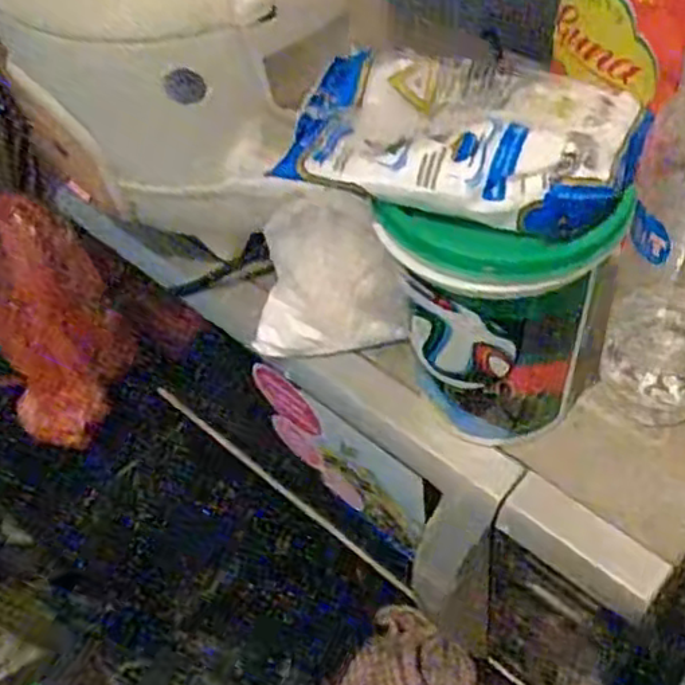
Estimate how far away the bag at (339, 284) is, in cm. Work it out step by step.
Opposite edges: (329, 190), (329, 355)
True size ≈ 9.0 cm
Apparent size = 355 − 190 = 165 px
Focal length ≈ 830 px
Depth = focal length × true size / apparent size = 830 × 9.0 / 165 = 45.3 cm
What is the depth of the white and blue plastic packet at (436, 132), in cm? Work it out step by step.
Opposite edges: (299, 106), (631, 181)
True size ≈ 13.6 cm
Apparent size = √((631 − 299)² + (181 − 106)²) = 340 px
Depth = focal length × true size / apparent size = 830 × 13.6 / 340 = 33.2 cm
